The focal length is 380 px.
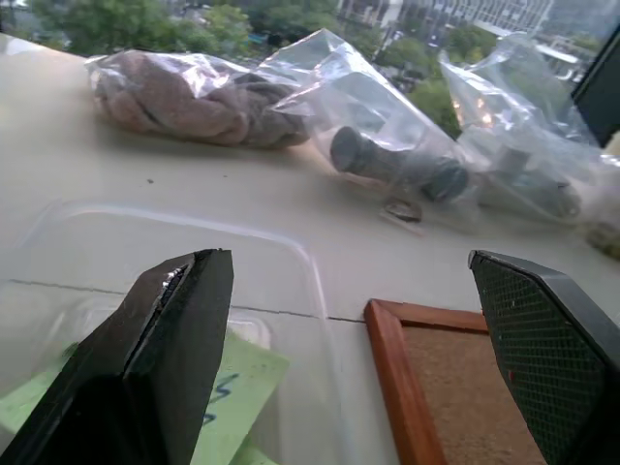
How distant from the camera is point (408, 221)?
391 mm

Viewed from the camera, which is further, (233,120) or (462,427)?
(233,120)

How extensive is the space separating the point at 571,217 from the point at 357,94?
0.295 m

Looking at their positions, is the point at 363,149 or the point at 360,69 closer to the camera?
the point at 363,149

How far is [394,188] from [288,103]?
0.476 feet

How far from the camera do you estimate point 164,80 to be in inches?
13.79

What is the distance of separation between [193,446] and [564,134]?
1.708ft

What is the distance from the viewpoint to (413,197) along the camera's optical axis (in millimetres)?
428

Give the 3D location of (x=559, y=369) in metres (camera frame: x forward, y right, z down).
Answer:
(0.066, 0.043, 0.024)

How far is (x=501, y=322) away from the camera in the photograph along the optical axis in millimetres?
87

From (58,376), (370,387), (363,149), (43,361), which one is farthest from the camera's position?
(363,149)

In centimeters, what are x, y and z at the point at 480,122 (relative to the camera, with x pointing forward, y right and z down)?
(43.5, 19.6, -13.0)

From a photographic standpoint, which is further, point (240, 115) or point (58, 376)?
point (240, 115)

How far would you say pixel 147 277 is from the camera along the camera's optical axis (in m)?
0.074

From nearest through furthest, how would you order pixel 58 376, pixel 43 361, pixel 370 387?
pixel 58 376 → pixel 43 361 → pixel 370 387

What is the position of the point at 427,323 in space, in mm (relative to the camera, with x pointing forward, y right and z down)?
(270, 83, 63)

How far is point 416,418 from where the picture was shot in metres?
0.207

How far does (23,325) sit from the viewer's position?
0.608ft

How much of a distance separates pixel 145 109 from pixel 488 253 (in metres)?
0.350

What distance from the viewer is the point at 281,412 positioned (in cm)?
18.4

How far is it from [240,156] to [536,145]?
313mm

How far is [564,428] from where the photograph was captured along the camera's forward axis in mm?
64

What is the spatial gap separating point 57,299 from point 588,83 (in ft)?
3.377
